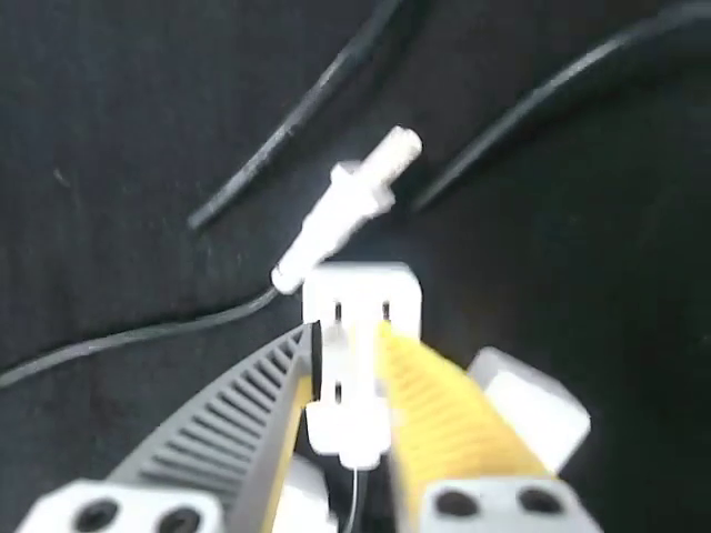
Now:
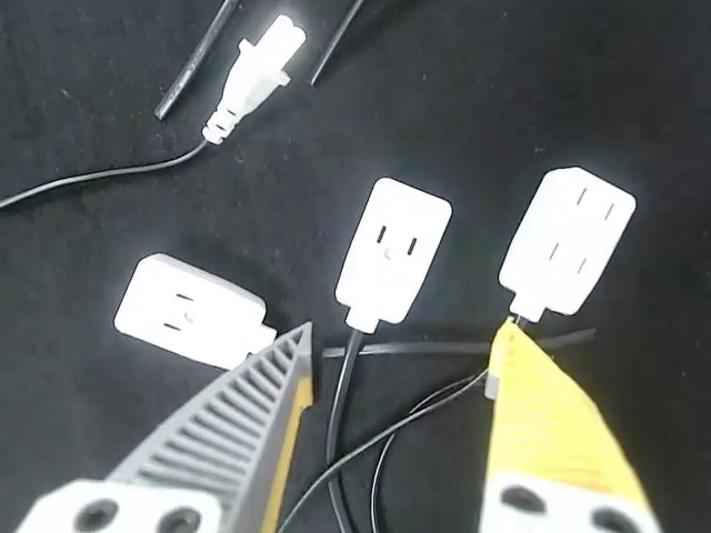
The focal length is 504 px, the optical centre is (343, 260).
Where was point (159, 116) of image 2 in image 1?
[192, 225]
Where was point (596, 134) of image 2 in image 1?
out of view
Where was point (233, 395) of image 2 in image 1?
on the gripper
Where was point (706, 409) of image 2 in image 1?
out of view
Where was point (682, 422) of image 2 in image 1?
out of view
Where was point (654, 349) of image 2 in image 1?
out of view
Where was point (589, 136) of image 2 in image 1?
out of view
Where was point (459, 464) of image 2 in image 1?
out of view
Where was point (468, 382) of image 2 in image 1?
out of view
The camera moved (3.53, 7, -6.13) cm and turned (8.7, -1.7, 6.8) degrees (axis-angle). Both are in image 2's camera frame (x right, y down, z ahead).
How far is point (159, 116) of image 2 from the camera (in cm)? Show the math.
In image 1: (192, 225)
Lens distortion: small
Without the rotation = (192, 225) rotated by (-8.7, 1.7, -6.8) degrees = (209, 319)
Shift in y = 319 - 116 = 203 px
Pixels from centre = 319 - 260 = 59 px
Depth = (focal length * move down - pixels from centre * move ahead) / shift = (504 * 7 - 59 * (-6.13)) / 203 = (3528 - (-361.67)) / 203 = 3889.67 / 203 = 19.2 cm
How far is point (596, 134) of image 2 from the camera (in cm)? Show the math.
In image 1: out of view, so can't triangulate
Estimated depth ~ 19.5 cm
